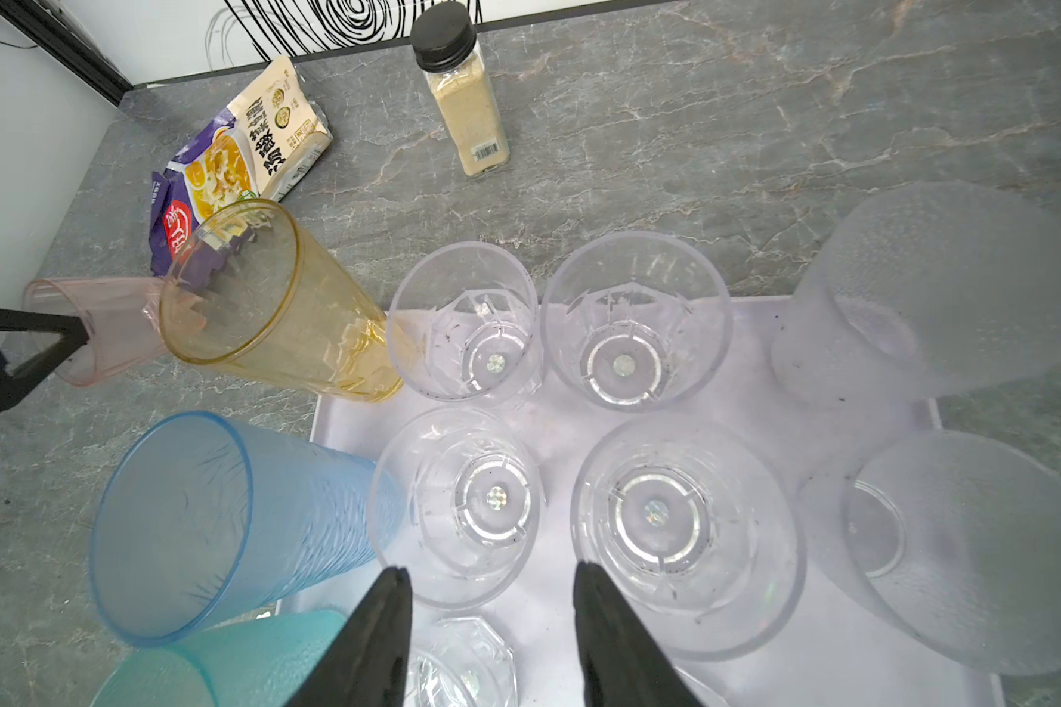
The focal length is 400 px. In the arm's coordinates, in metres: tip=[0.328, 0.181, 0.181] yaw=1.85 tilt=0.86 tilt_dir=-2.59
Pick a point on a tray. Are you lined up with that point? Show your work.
Tray: pixel (842, 664)
Where the gripper would land if lowered straight down: (567, 538)
Offset right in the picture ≈ 0.130 m
Offset up in the picture ≈ -0.052 m
Picture right, in the arm's axes = (cos(yaw), sin(yaw)) = (cos(1.85), sin(1.85)) = (-0.276, 0.961)
Picture up, in the arm's axes = (-sin(yaw), cos(yaw)) = (-0.961, -0.276)
Move = offset right × picture right + offset up × picture up = 0.130 × (-0.276, 0.961) + (-0.052) × (-0.961, -0.276) = (0.014, 0.139) m
Goal = tip + move = (0.328, 0.181) + (0.014, 0.139) = (0.342, 0.320) m
Distance to move = √(0.014² + 0.139²) = 0.140 m
Lined up (within 0.02 m)? 0.140 ≥ 0.02, so no
